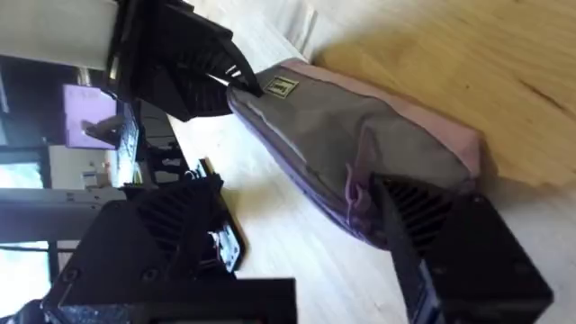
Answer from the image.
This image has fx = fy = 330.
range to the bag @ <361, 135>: 208 millimetres
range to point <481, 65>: 212 millimetres
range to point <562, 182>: 181 millimetres
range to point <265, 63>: 419 millimetres
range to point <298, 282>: 384 millimetres
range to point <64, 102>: 2027 millimetres
